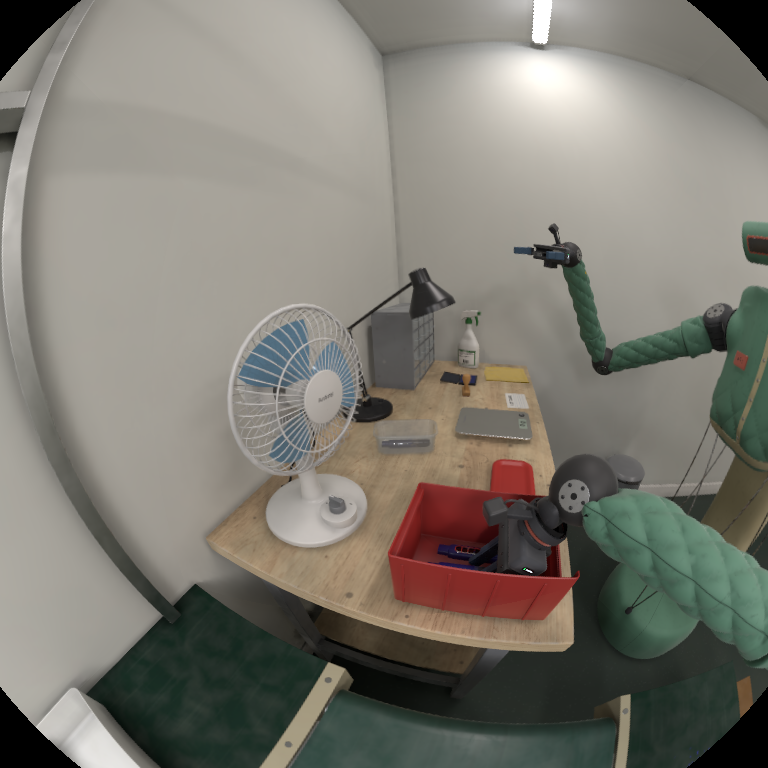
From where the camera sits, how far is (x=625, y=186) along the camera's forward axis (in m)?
0.848

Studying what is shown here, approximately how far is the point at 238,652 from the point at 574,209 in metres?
1.834

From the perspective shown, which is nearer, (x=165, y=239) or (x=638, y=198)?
(x=165, y=239)

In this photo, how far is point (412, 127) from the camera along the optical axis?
1110 millimetres

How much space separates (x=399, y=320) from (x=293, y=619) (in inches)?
40.72

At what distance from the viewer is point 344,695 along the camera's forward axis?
0.251 meters

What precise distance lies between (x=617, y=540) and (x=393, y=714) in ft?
1.214

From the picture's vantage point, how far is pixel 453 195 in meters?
1.198

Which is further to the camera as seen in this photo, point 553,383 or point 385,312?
point 553,383

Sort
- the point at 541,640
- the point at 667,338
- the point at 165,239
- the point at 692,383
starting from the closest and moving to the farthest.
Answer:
1. the point at 541,640
2. the point at 165,239
3. the point at 667,338
4. the point at 692,383

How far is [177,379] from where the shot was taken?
0.417m

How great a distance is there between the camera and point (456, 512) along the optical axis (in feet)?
1.423

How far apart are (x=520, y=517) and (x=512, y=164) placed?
4.855 feet

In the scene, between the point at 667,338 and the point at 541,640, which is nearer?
the point at 541,640

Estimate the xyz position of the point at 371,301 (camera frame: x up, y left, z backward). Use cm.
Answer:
(33.4, 5.1, -116.0)

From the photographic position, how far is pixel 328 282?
0.848m

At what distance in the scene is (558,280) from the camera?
1169 mm

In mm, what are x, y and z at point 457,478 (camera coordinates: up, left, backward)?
(-211, -164, -622)

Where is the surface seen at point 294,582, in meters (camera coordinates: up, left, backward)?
(-0.319, 0.144, -0.385)

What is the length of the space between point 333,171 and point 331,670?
48.33 inches

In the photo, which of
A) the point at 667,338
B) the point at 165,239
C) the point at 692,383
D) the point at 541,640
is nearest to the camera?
the point at 541,640

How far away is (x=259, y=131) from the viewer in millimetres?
464

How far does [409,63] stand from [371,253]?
4.194 feet
